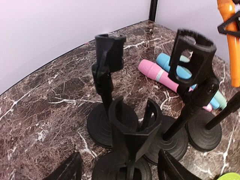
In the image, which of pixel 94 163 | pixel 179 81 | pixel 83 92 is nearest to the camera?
pixel 179 81

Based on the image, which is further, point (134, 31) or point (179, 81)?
point (134, 31)

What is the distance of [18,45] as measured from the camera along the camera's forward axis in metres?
0.317

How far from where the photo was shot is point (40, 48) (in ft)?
1.272

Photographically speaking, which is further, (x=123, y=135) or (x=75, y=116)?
(x=75, y=116)

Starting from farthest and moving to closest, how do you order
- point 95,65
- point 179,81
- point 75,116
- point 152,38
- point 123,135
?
point 152,38, point 75,116, point 95,65, point 179,81, point 123,135

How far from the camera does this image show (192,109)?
0.459 feet

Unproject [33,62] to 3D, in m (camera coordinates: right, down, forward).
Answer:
(-0.305, -0.104, 0.394)

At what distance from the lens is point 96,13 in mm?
456

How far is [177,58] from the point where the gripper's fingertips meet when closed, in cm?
9.5

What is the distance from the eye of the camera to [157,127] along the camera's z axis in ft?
0.255

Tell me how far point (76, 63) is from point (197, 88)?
374 millimetres

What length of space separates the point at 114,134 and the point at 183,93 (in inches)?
4.56

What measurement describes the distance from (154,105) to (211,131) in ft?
0.833

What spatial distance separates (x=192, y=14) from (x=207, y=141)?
1.975 feet

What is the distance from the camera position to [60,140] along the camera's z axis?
25.3 centimetres

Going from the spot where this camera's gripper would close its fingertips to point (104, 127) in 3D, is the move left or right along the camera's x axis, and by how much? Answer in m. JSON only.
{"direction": "left", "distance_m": 0.028}

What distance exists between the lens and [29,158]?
0.720 feet

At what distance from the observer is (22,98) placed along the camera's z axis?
32.3cm

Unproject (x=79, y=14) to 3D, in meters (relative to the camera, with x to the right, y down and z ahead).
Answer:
(-0.140, -0.285, 0.408)

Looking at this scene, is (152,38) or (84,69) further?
(152,38)

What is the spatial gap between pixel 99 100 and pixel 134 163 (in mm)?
241

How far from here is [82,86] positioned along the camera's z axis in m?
0.347

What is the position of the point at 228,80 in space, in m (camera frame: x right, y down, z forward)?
(0.422, -0.040, 0.360)

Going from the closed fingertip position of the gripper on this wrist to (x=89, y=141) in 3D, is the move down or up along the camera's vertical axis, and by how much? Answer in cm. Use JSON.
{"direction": "down", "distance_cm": 5.3}

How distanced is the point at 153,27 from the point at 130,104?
1.575ft

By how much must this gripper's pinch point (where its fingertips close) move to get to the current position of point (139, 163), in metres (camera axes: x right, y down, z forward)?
(0.042, 0.088, 0.131)
